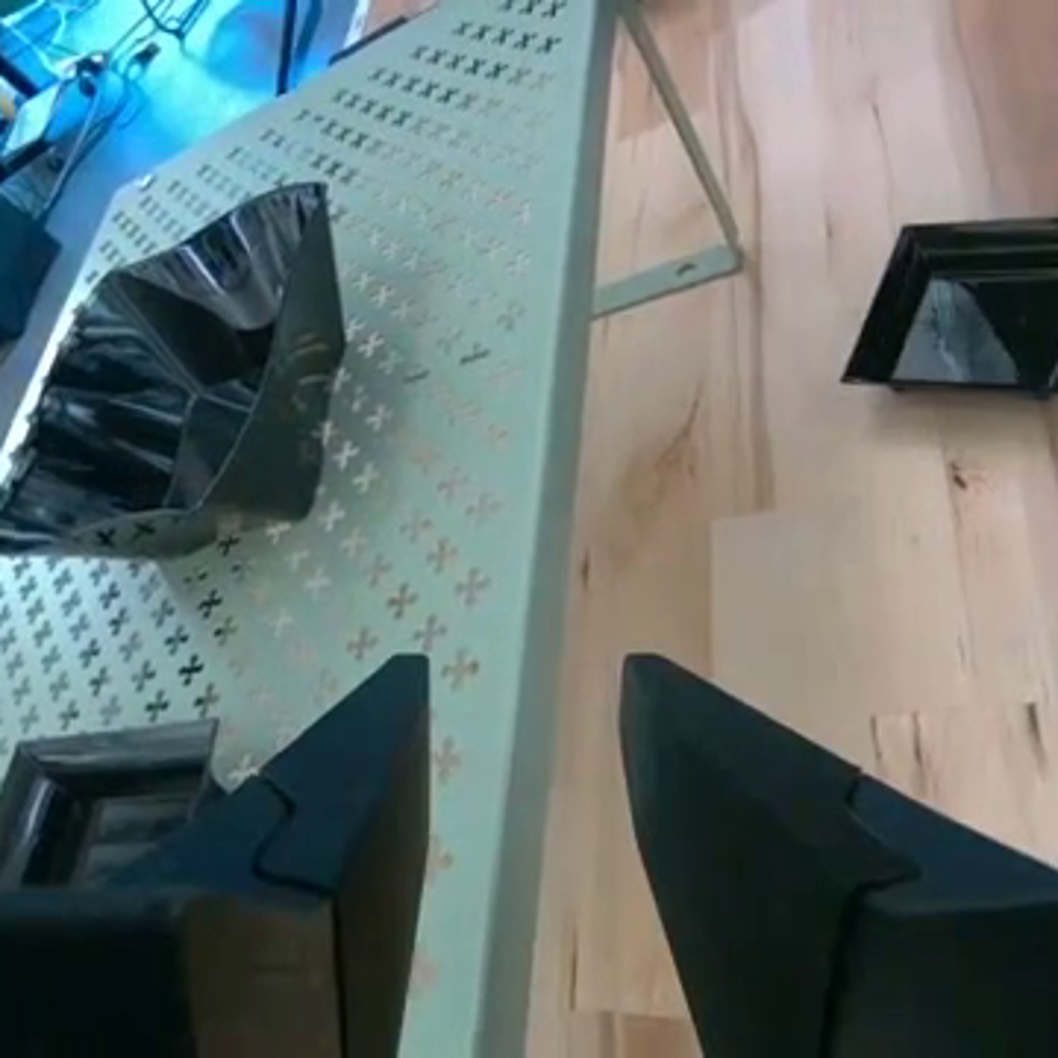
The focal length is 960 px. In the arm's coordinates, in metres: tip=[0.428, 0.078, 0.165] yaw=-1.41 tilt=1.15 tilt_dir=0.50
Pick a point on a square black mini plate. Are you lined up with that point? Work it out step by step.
Square black mini plate: at (997, 289)
Where the gripper would land if lowered vertically: (937, 999)
Offset right in the image ~ 0.079 m
Offset up in the image ~ 0.181 m
Image right, in the arm's axes = (cos(yaw), sin(yaw)) = (cos(-1.41), sin(-1.41)) = (0.160, -0.987)
Image up, in the arm's axes = (-sin(yaw), cos(yaw)) = (0.987, 0.160)
Move = offset right * image right + offset up * image up = 0.079 * (0.160, -0.987) + 0.181 * (0.987, 0.160) = (0.191, -0.049) m
New position = tip + move = (0.428, 0.078) + (0.191, -0.049) = (0.619, 0.029) m
Distance to move = sqrt(0.191**2 + (-0.049)**2) = 0.197 m
Lined up (within 0.02 m)? 0.197 >= 0.02, so no
